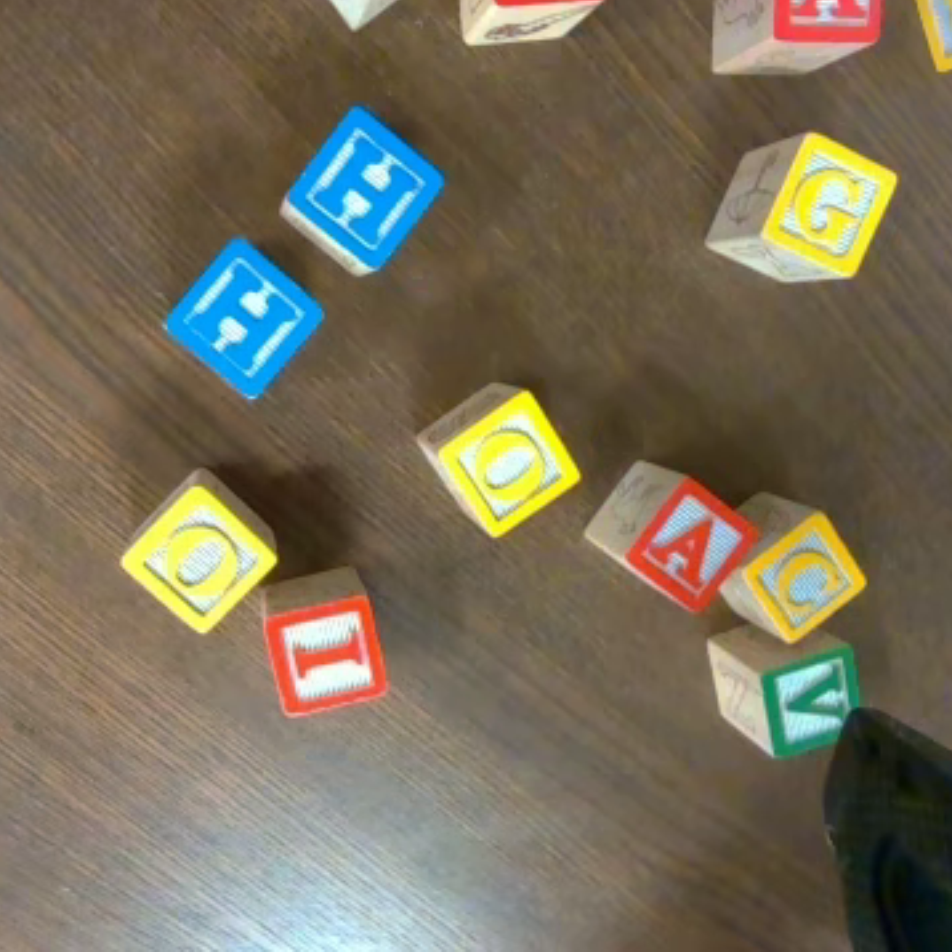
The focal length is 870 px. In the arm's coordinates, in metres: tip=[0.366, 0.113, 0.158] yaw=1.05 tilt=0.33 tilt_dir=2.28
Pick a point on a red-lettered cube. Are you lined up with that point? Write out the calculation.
Red-lettered cube: at (663, 525)
Spot straight below the gripper: (282, 508)
Error right in the picture ≈ 0.105 m
Error up in the picture ≈ -0.001 m
Picture right, in the arm's axes = (cos(yaw), sin(yaw)) = (cos(1.05), sin(1.05)) = (0.498, 0.867)
Picture up, in the arm's axes = (-sin(yaw), cos(yaw)) = (-0.867, 0.498)
Move = error right × picture right + error up × picture up = 0.105 × (0.498, 0.867) + (-0.001) × (-0.867, 0.498) = (0.053, 0.091) m
Target = tip + move = (0.366, 0.113) + (0.053, 0.091) = (0.419, 0.204) m
Distance to move = √(0.053² + 0.091²) = 0.105 m
Lined up (within 0.02 m)? 0.105 ≥ 0.02, so no
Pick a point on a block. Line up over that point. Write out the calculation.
Block: at (203, 549)
Spot straight below the gripper: (282, 508)
Error right in the picture ≈ -0.022 m
Error up in the picture ≈ -0.006 m
Picture right, in the arm's axes = (cos(yaw), sin(yaw)) = (cos(1.05), sin(1.05)) = (0.498, 0.867)
Picture up, in the arm's axes = (-sin(yaw), cos(yaw)) = (-0.867, 0.498)
Move = error right × picture right + error up × picture up = -0.022 × (0.498, 0.867) + (-0.006) × (-0.867, 0.498) = (-0.006, -0.022) m
Target = tip + move = (0.366, 0.113) + (-0.006, -0.022) = (0.360, 0.091) m
Distance to move = √((-0.006)² + (-0.022)²) = 0.023 m
Already lined up (within 0.02 m)? 0.023 ≥ 0.02, so no
